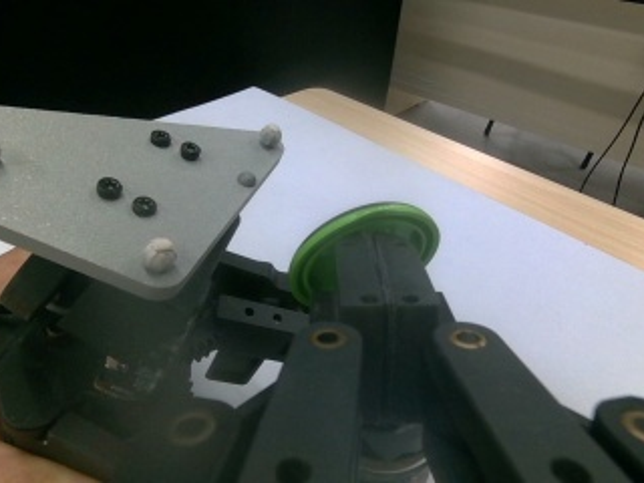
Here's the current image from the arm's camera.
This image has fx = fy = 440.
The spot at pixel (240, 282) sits 146mm from the camera.
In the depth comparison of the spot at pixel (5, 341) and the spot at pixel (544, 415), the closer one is the spot at pixel (544, 415).
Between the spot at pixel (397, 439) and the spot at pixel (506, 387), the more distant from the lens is the spot at pixel (397, 439).
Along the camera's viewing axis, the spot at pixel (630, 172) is 1298mm out.
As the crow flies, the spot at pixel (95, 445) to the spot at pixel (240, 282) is 69mm.
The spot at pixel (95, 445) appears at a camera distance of 83mm.
